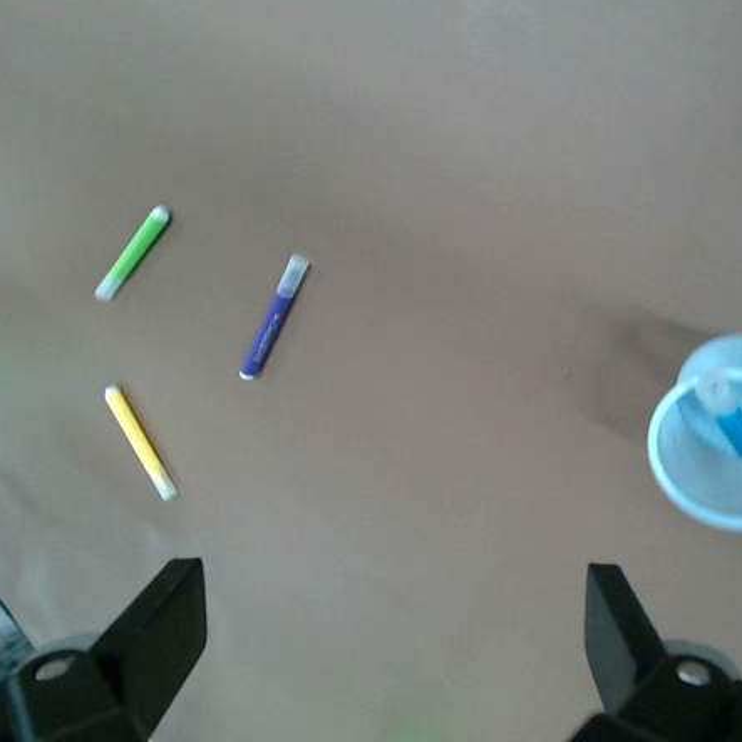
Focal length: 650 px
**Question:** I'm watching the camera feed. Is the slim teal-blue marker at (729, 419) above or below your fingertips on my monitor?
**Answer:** The slim teal-blue marker at (729, 419) appears above the fingertips in the image.

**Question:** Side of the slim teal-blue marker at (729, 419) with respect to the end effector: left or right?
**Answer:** I'd say right.

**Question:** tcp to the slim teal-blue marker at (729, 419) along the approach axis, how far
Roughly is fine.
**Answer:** 19 centimeters or so.

